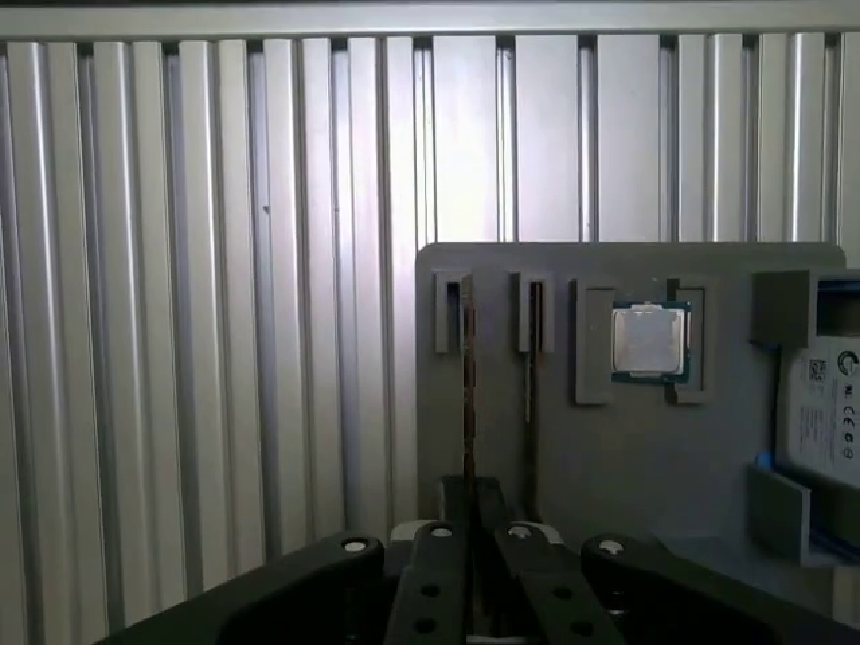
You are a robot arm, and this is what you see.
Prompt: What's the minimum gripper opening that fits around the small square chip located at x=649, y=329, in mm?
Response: 33 millimeters or so.

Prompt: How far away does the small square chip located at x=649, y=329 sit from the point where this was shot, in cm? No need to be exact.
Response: Close to 24 centimeters.

